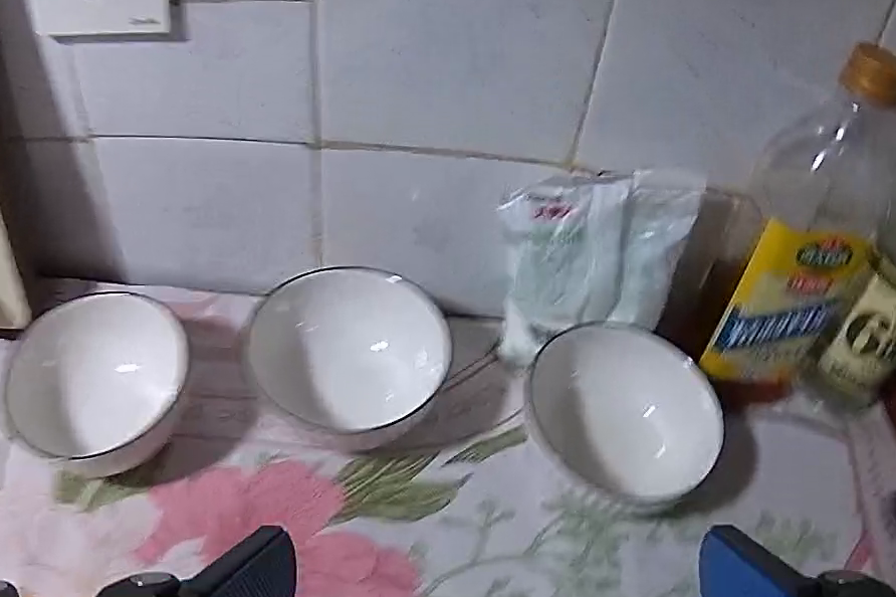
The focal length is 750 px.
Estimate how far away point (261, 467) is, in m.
0.426
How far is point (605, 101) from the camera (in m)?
0.395
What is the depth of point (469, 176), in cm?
43.8
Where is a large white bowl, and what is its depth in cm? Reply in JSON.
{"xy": [351, 352], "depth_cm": 46.6}
